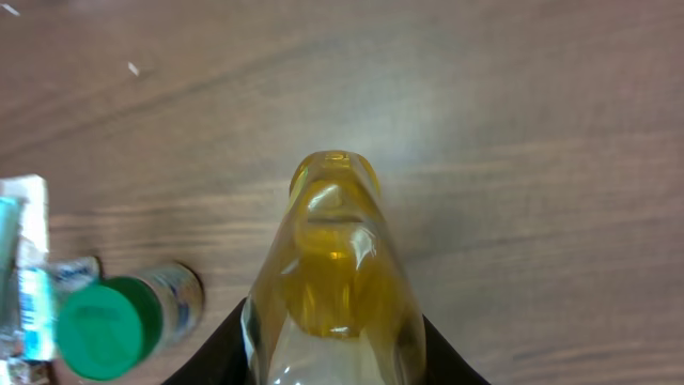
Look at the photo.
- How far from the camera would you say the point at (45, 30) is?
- About 332 mm.
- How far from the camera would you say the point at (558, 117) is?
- About 274 mm.
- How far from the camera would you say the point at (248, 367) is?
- About 73 mm.
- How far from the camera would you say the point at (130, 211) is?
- About 320 mm.
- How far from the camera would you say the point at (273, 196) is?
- About 304 mm.
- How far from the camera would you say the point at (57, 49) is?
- About 330 mm.
